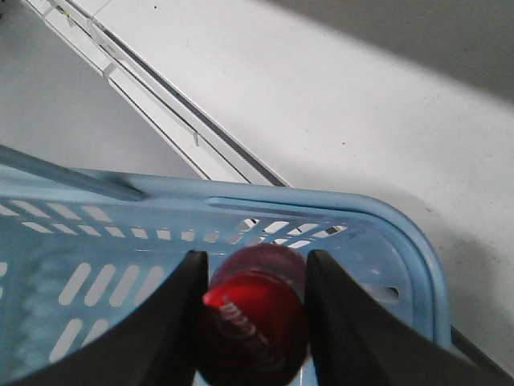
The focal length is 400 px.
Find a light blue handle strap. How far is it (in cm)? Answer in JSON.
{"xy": [13, 158], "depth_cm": 15.3}
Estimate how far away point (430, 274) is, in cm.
16.3
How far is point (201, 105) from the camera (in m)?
0.416
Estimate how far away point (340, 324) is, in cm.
9.0
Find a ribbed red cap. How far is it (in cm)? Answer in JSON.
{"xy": [252, 326], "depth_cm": 9.7}
